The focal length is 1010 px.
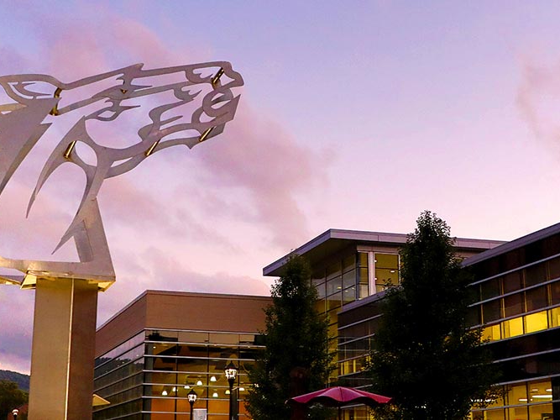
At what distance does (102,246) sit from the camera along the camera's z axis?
106 ft

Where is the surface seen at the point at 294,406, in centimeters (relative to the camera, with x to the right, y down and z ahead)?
(41, 578, 2993)

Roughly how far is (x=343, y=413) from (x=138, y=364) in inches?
657

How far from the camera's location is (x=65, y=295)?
31590 millimetres

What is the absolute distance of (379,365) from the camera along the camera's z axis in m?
32.4

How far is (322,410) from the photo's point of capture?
41935 mm

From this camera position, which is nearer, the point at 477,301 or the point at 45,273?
the point at 45,273

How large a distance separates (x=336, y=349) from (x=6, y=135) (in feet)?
94.9

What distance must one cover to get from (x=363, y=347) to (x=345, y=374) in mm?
2737

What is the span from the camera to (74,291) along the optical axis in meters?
31.8

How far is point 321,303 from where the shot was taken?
60378 mm

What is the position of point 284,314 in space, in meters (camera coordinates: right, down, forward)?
(0.17, 4.38, 42.53)

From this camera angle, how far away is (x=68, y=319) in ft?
103

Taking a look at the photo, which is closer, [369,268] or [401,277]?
[401,277]

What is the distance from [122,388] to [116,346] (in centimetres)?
628

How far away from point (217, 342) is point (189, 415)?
16.5 feet

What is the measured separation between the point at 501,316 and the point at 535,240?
409 cm

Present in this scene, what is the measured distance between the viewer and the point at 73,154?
33.7m

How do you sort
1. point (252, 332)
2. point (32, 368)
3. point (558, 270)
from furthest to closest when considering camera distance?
point (252, 332)
point (558, 270)
point (32, 368)

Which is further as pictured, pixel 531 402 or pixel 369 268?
pixel 369 268

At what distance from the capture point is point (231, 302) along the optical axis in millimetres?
66865

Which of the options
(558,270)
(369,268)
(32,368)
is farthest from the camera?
(369,268)

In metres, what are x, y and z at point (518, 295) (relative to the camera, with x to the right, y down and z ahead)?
(9.39, 3.36, 40.34)
